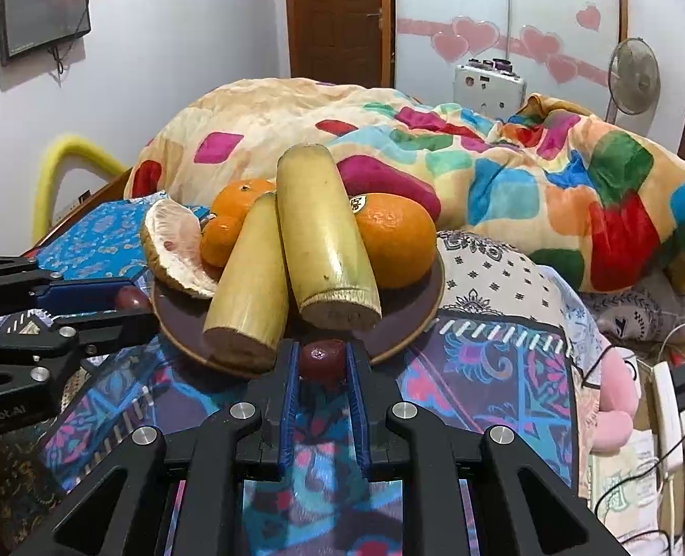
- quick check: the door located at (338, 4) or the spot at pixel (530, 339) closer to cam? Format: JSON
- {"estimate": "spot at pixel (530, 339)"}
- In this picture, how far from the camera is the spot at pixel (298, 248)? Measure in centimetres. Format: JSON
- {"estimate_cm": 13.9}
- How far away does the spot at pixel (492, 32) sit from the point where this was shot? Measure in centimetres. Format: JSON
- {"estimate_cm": 125.9}
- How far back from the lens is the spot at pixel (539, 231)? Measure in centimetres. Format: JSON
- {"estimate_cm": 37.8}
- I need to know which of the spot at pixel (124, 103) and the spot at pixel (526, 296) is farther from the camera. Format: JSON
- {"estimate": "spot at pixel (124, 103)"}
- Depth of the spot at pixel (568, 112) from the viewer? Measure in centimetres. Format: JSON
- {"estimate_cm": 57.5}
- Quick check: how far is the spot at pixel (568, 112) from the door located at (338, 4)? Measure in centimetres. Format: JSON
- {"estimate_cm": 216.0}
